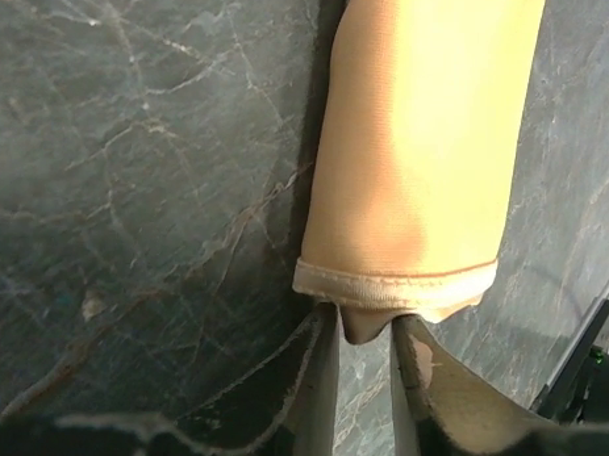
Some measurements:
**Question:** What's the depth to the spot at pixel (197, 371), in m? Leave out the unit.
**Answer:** 0.121

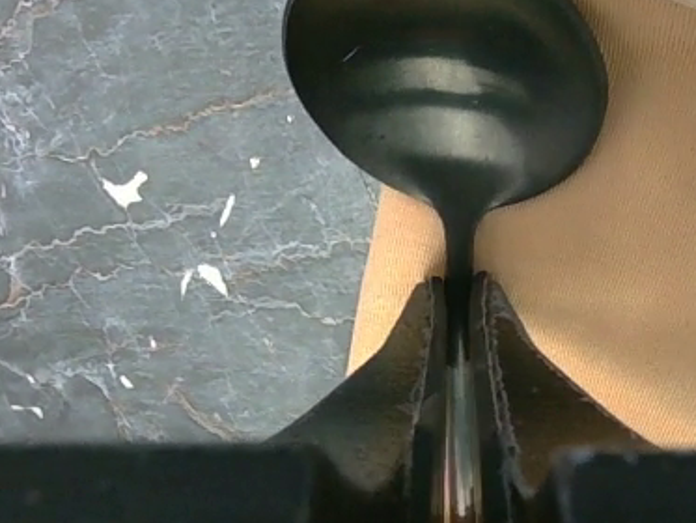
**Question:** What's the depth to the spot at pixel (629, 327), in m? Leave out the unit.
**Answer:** 0.141

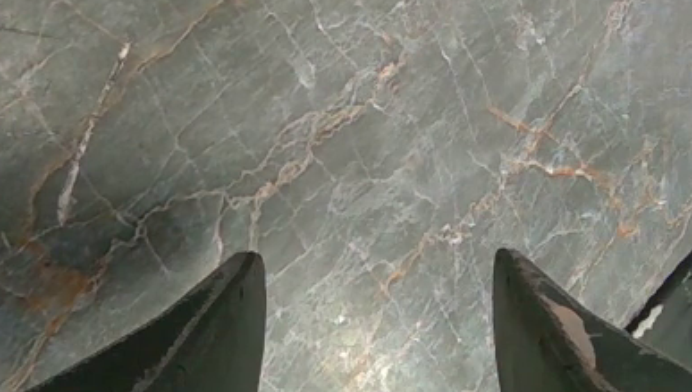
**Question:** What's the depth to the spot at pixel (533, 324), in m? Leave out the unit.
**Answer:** 0.106

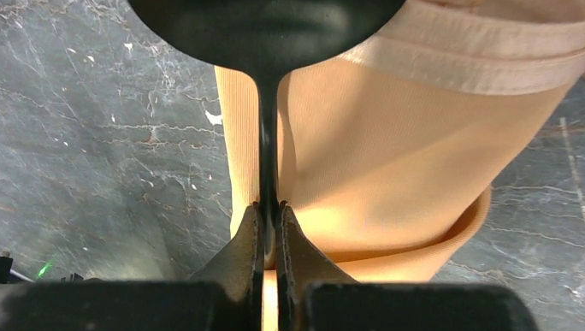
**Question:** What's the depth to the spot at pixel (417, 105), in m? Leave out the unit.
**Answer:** 0.118

